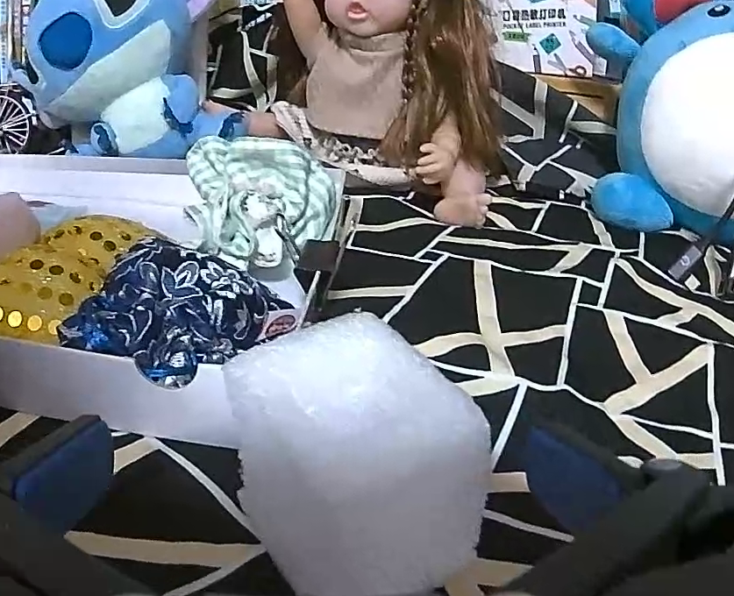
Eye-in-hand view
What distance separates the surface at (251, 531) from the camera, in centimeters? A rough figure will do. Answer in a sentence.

Seen from the camera, the surface at (251, 531) lies at a depth of 19 cm.

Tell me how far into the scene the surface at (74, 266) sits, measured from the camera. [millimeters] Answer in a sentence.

The surface at (74, 266) has a depth from the camera of 253 mm.

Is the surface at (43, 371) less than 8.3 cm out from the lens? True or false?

false

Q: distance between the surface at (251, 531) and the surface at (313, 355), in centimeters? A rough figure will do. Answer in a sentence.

The 3D distance between the surface at (251, 531) and the surface at (313, 355) comes to 6 cm.

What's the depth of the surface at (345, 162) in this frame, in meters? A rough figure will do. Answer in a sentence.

The z-distance from the camera to the surface at (345, 162) is 0.48 m.

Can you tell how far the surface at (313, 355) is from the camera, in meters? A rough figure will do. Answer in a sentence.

In camera coordinates, the surface at (313, 355) has a depth of 0.17 m.

